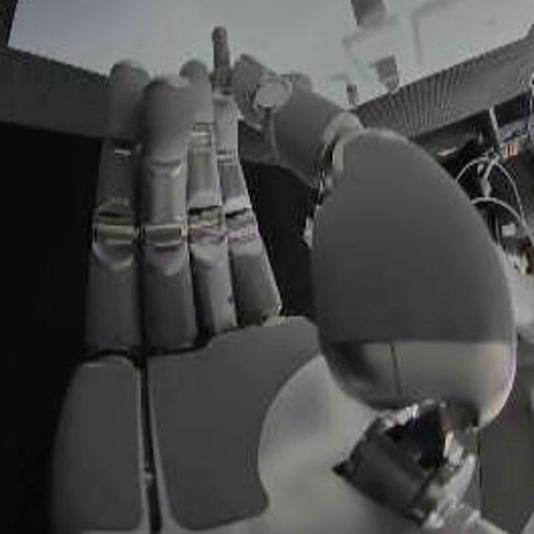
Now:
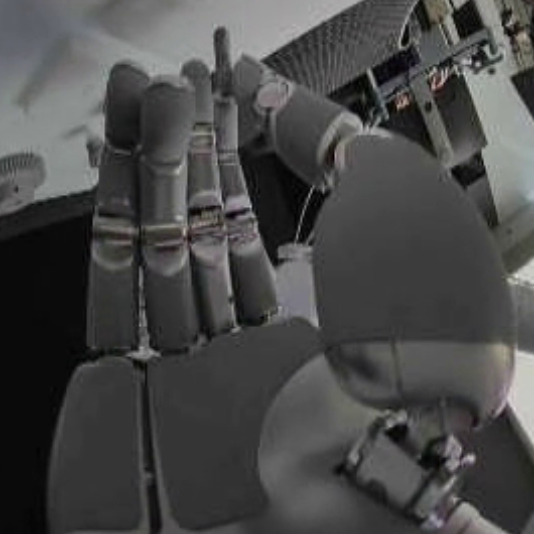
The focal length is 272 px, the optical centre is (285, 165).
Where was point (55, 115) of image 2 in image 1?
[350, 57]
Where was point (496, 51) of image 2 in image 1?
out of view
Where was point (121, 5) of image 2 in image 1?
[429, 9]
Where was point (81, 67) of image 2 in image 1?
[389, 33]
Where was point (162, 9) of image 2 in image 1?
[439, 18]
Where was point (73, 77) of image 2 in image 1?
[381, 37]
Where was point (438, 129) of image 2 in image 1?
out of view
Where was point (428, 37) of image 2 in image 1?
out of view
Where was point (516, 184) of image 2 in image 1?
out of view
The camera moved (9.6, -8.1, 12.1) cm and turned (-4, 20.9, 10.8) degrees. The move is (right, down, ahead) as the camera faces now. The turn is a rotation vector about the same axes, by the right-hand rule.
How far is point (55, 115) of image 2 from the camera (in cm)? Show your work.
Same point in image 1: (350, 57)
Lens distortion: too large to triangulate
Depth by eye: about 13.5 cm
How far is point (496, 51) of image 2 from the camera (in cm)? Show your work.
Same point in image 1: out of view, so can't triangulate
Depth by eye: about 99.9 cm
